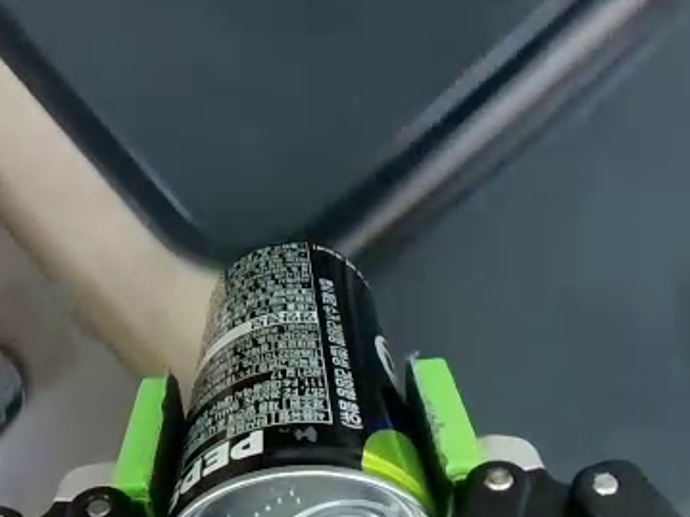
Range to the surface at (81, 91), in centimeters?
approximately 30.3 centimeters
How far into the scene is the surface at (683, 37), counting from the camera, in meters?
approximately 0.310 meters
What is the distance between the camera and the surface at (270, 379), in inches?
approximately 5.8 inches
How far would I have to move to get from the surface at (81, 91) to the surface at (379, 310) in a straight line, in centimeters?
approximately 17.8 centimeters
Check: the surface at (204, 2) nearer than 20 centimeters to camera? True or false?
false
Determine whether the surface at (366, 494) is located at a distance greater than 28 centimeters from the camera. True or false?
false
